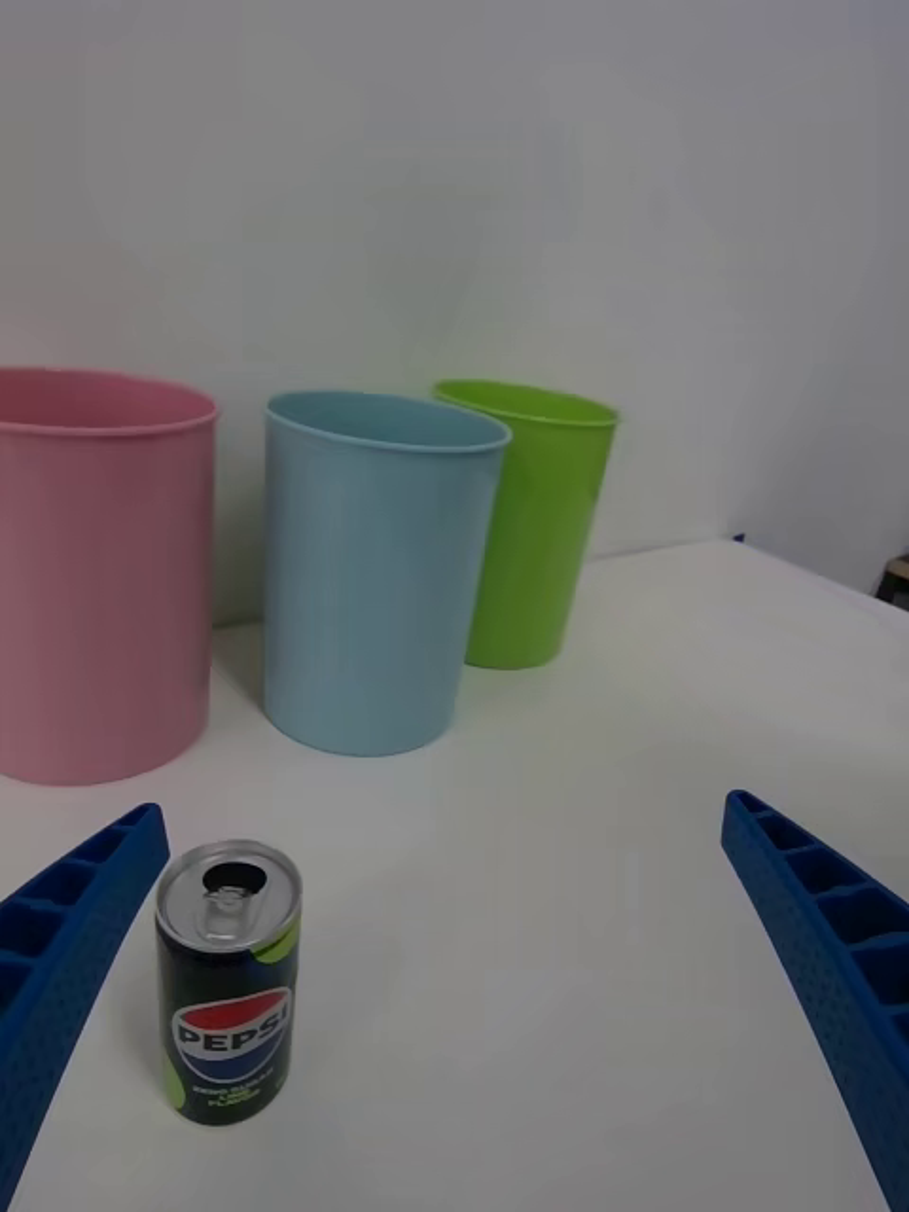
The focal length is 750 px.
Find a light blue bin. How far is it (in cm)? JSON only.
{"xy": [372, 567], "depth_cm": 46.0}
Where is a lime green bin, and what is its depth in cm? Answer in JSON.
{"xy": [529, 521], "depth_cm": 59.5}
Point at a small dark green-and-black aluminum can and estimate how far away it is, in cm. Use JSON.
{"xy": [230, 983], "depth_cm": 25.7}
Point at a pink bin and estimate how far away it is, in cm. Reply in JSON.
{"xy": [93, 567], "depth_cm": 40.2}
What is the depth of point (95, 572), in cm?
40.5
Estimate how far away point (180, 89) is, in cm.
47.0
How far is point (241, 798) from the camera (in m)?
0.47
